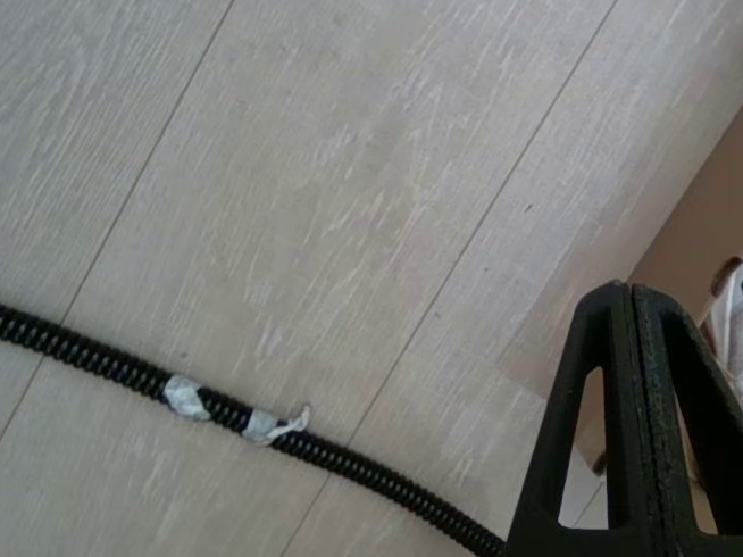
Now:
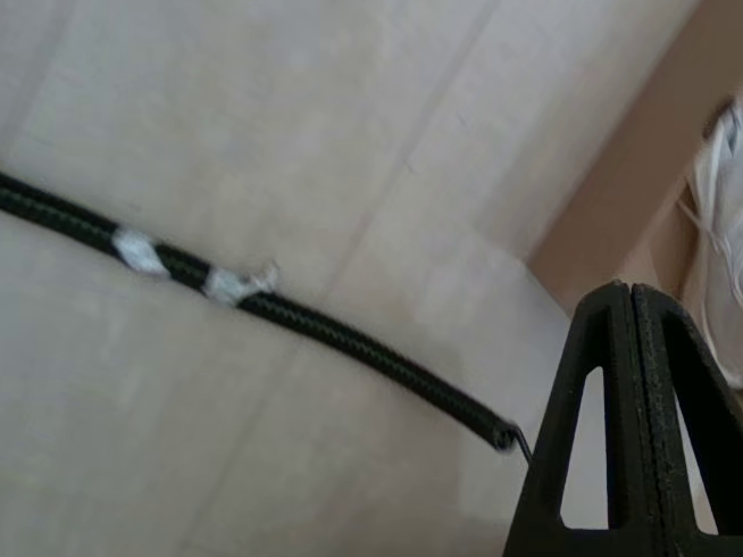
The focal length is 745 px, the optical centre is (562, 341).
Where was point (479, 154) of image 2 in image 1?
[503, 299]
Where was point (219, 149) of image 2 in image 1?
[262, 301]
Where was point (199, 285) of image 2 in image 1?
[236, 426]
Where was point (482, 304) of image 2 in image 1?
[505, 438]
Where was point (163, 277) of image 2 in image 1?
[203, 419]
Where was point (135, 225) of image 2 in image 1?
[182, 372]
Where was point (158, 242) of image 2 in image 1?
[201, 387]
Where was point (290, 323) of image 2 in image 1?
[318, 460]
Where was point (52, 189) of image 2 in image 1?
[110, 341]
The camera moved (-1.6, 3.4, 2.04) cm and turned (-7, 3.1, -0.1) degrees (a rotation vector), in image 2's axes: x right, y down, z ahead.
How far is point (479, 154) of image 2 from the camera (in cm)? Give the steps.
Match in image 1: (503, 299)
Lens distortion: small
With the camera's turn undone = (503, 299) rotated by (7, -3.1, 0.1) degrees = (461, 206)
Parallax in y = 206 - 154 = 52 px
Pixels from centre = 206 - 341 = -135 px
Depth = (focal length * move down - pixels from centre * move ahead) / parallax = (745 * 3.4 - (-135) * 2.04) / 52 = (2533 - (-275.4)) / 52 = 2808.4 / 52 = 54.0 cm
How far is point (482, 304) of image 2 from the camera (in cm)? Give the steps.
Match in image 1: (505, 438)
Lens distortion: small
With the camera's turn undone = (505, 438) rotated by (7, -3.1, 0.1) degrees = (465, 347)
Parallax in y = 347 - 304 = 43 px
Pixels from centre = 347 - 341 = 6 px
Depth = (focal length * move down - pixels from centre * move ahead) / parallax = (745 * 3.4 - 6 * 2.04) / 43 = (2533 - 12.24) / 43 = 2520.76 / 43 = 58.6 cm
